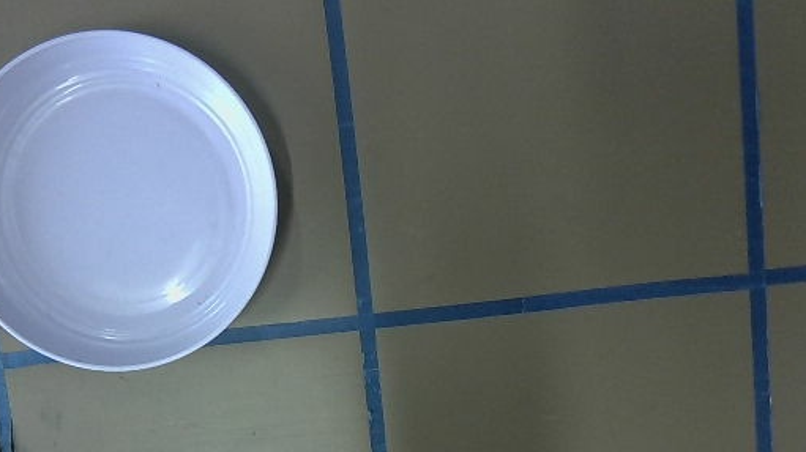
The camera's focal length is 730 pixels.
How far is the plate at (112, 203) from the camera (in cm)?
43.1
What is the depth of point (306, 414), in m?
0.468
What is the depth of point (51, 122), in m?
0.447
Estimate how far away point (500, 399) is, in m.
0.462
